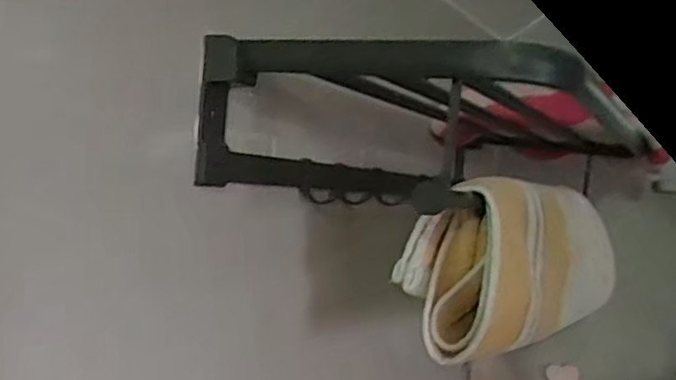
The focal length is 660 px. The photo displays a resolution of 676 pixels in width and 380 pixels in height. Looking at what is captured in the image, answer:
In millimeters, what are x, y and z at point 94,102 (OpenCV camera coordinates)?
(-143, -52, 387)

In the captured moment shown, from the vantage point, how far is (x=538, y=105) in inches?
23.90

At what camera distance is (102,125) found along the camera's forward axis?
1.275ft

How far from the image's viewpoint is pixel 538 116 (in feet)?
2.05

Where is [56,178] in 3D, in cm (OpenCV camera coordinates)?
(-16.4, -0.7, 38.4)

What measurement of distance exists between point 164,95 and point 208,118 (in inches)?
1.16

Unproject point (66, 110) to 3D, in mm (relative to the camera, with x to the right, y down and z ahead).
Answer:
(-158, -46, 383)

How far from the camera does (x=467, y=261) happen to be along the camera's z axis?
427 mm

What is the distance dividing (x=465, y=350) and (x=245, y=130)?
0.21 meters

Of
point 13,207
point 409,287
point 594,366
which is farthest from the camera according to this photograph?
point 594,366

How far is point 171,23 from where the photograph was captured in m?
0.39

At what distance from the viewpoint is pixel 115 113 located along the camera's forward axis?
0.39m

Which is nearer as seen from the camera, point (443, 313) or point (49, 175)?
point (49, 175)

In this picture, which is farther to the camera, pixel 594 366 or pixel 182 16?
pixel 594 366

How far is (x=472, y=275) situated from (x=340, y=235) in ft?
1.13

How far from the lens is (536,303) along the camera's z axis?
460 mm

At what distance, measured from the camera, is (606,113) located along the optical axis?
0.57m

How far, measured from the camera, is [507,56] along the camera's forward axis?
1.073ft

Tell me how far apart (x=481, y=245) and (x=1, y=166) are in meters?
0.29

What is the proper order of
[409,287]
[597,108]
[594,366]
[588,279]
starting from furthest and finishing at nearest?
[594,366] > [588,279] > [597,108] > [409,287]

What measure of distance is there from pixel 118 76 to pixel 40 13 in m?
0.05

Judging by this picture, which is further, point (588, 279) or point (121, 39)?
point (588, 279)
